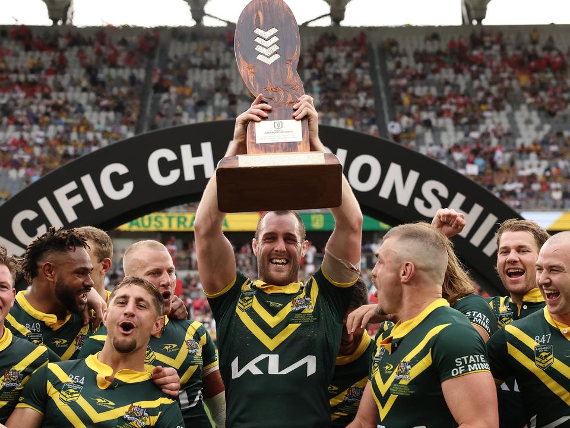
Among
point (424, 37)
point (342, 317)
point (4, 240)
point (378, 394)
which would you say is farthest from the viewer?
point (424, 37)

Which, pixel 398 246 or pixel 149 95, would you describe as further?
pixel 149 95

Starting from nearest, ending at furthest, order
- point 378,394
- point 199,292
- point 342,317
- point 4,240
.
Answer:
point 378,394 < point 342,317 < point 4,240 < point 199,292

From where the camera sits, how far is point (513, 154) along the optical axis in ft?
80.9

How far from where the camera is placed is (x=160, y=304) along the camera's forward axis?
3.95 m

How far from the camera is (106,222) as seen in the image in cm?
589

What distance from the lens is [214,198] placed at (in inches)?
151

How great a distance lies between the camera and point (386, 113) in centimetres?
2685

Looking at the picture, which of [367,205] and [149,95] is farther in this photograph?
[149,95]

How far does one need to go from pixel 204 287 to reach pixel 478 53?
27341 millimetres

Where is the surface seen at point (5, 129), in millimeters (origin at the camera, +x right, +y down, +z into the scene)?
(-8857, -2677, 25292)

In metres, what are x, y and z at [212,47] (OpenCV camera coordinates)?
(-2.73, -6.25, 30.05)

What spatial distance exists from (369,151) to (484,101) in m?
22.8

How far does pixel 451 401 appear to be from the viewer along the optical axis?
122 inches

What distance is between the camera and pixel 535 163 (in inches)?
954

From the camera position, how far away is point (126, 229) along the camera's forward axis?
866 inches

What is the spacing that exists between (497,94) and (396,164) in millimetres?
23172

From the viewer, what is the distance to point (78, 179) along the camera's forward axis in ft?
19.2

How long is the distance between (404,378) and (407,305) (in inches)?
13.1

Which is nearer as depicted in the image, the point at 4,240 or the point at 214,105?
the point at 4,240

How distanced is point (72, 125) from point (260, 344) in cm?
2326

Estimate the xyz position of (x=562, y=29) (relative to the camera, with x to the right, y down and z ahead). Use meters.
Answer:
(10.63, -7.06, 30.74)

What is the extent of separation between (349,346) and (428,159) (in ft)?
6.27
